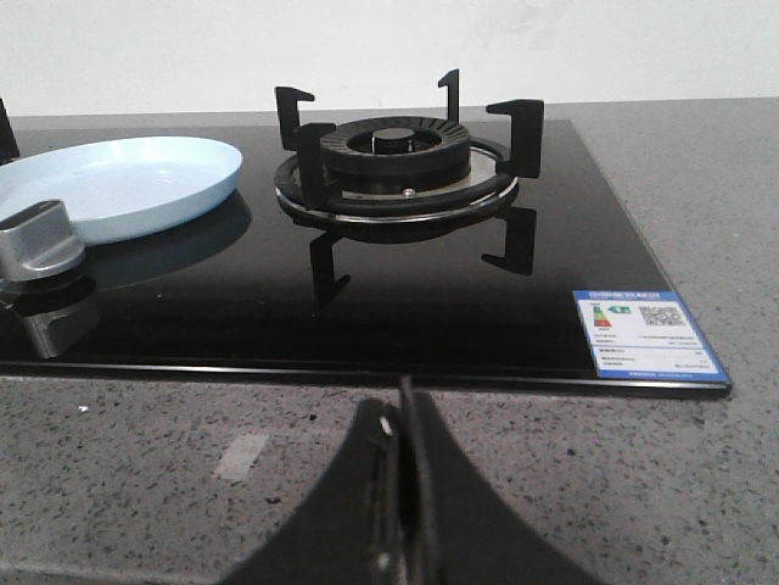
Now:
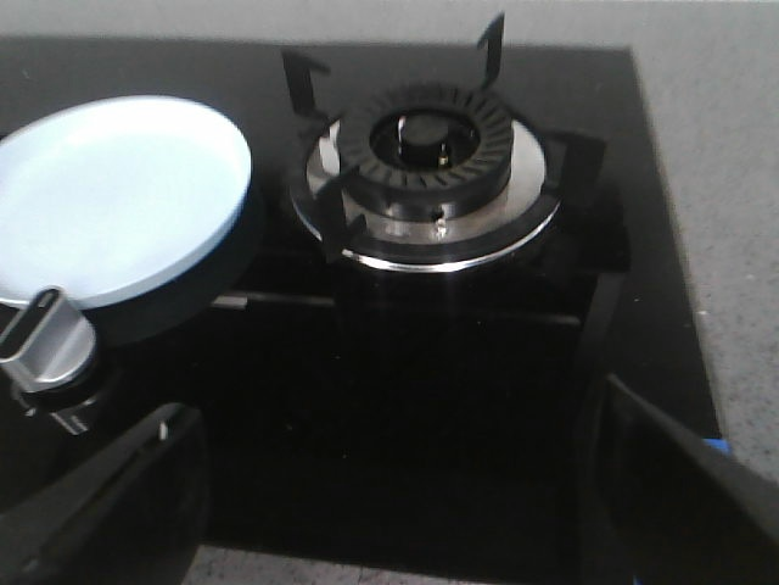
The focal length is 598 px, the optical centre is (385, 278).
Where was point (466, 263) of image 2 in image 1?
[431, 215]
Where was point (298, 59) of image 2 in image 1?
[288, 90]
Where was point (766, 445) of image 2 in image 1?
[718, 308]
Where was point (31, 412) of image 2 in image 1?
[8, 306]
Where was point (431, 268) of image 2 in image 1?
[400, 219]
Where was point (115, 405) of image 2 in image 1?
[94, 299]
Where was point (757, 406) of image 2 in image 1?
[706, 287]
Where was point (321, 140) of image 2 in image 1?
hidden
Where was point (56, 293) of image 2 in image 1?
[57, 202]
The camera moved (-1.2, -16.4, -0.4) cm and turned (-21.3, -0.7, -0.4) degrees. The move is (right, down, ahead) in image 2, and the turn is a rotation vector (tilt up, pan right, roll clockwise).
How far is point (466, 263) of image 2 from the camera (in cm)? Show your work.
In image 1: (431, 215)
Lens distortion: small
With the camera's turn undone = (431, 215) rotated by (21.3, 0.7, 0.4) degrees = (446, -31)
Parallax in y = -31 − 263 = -294 px
Pixels from centre = -31 − 278 = -309 px
Depth = (focal length × move down − pixels from centre × move ahead) ÷ parallax = (598 × (-16.4) − (-309) × (-0.4)) ÷ (-294) = (-9807.2 − 123.6) ÷ (-294) = -9930.8 ÷ (-294) = 33.8 cm
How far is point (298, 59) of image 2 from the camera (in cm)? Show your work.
In image 1: (288, 90)
Lens distortion: small
With the camera's turn undone = (288, 90) rotated by (21.3, 0.7, 0.4) degrees = (277, -202)
Parallax in y = -202 − 59 = -261 px
Pixels from centre = -202 − 278 = -480 px
Depth = (focal length × move down − pixels from centre × move ahead) ÷ parallax = (598 × (-16.4) − (-480) × (-0.4)) ÷ (-261) = (-9807.2 − 192) ÷ (-261) = -9999.2 ÷ (-261) = 38.3 cm
